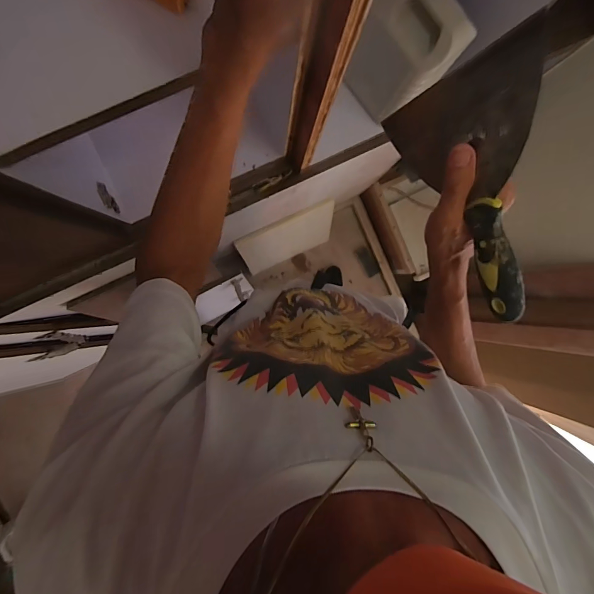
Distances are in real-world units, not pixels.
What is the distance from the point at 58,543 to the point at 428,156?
0.371 metres

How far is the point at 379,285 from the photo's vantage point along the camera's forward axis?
144.7cm

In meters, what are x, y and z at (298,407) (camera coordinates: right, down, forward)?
(0.001, 0.074, 0.233)

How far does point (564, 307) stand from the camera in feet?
3.368

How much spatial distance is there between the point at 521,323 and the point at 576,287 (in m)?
0.195

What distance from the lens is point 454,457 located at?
201mm

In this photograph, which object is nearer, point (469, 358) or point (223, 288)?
point (469, 358)

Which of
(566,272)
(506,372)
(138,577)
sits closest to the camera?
(138,577)

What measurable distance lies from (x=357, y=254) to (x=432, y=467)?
50.13 inches

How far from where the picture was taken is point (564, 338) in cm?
105.2

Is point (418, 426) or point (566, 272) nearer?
point (418, 426)

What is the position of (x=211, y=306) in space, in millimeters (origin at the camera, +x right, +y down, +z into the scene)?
(-263, 29, 1077)

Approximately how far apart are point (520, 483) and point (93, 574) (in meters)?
0.232

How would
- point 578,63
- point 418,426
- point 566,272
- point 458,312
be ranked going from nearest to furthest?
1. point 418,426
2. point 458,312
3. point 578,63
4. point 566,272

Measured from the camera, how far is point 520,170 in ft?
3.456

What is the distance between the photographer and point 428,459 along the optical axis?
0.198 meters

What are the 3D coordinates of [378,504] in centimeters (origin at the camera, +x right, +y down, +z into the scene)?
(4.1, 10.4, 17.4)

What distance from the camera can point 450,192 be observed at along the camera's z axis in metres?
0.294

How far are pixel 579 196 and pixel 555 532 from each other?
1.041 m

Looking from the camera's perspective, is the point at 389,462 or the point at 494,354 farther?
the point at 494,354

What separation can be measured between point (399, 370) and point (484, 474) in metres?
0.102

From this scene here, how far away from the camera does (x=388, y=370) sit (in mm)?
287

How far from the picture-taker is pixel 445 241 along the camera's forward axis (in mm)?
324
